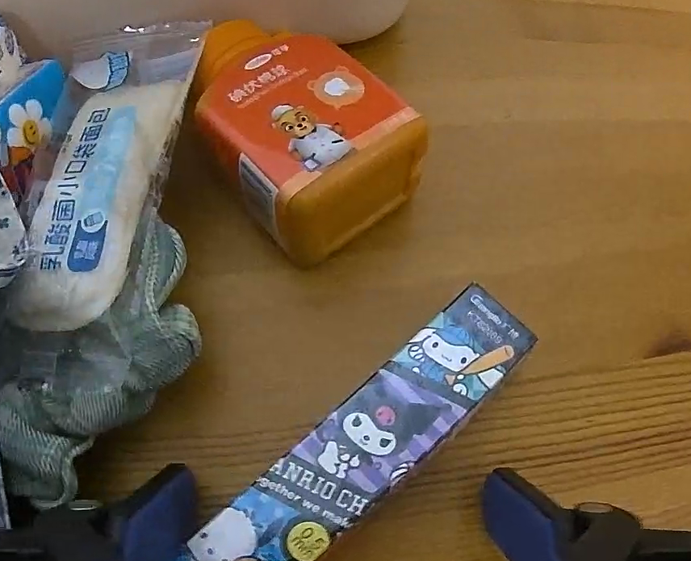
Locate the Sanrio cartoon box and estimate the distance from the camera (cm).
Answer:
(353, 459), 12.8 cm

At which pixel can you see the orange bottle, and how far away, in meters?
(321, 144), 0.160 meters

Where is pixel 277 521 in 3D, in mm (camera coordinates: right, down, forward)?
(-15, 51, 121)

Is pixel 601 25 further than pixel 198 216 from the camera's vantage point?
Yes

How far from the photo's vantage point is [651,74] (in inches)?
9.09

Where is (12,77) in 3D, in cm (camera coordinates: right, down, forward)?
(-10.3, -6.6, 16.2)

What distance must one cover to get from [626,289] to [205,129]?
140 mm

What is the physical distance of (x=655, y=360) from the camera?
171 millimetres

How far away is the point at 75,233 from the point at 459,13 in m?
0.185

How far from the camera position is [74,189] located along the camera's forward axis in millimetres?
143

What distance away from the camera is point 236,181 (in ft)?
0.566

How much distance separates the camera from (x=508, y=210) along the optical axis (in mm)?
193

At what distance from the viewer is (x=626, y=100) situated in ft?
0.727

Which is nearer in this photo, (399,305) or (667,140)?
(399,305)

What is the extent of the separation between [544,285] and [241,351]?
0.094 m

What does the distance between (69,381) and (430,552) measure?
0.101 m

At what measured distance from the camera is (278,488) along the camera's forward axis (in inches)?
4.90

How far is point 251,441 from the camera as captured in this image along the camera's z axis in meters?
0.157

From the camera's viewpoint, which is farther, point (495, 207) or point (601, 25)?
point (601, 25)
